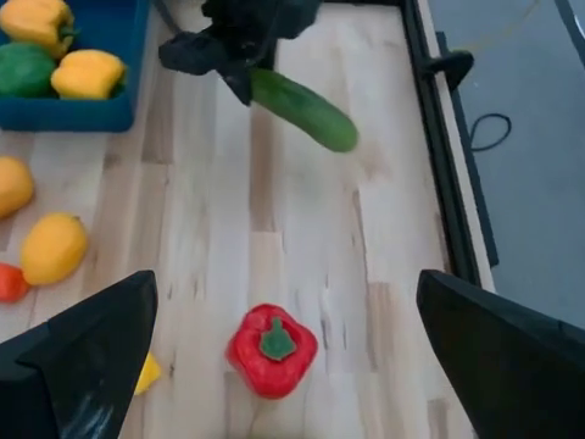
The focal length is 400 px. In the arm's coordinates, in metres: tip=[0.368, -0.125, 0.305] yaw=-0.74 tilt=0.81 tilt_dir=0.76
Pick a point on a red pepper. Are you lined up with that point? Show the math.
Red pepper: at (274, 348)
Spot straight below the gripper: (244, 369)
Error right in the picture: about 0.024 m
Error up in the picture: about 0.017 m
Picture right, in the arm's axes = (cos(yaw), sin(yaw)) = (cos(-0.74), sin(-0.74)) = (0.738, -0.674)
Picture up, in the arm's axes = (-sin(yaw), cos(yaw)) = (0.674, 0.738)
Move = error right * picture right + error up * picture up = 0.024 * (0.738, -0.674) + 0.017 * (0.674, 0.738) = (0.029, -0.004) m
New position = tip + move = (0.368, -0.125) + (0.029, -0.004) = (0.397, -0.129) m
Distance to move = sqrt(0.029^2 + (-0.004)^2) = 0.029 m
Lined up (within 0.02 m)? 0.029 >= 0.02, so no
